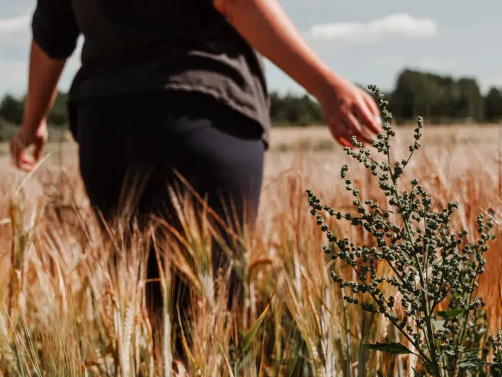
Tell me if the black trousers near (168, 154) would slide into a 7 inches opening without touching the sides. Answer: no
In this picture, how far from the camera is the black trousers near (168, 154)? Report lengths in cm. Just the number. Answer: 197.4
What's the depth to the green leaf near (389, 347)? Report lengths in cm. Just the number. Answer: 145.4
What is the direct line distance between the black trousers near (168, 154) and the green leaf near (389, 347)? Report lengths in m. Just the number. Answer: 0.691
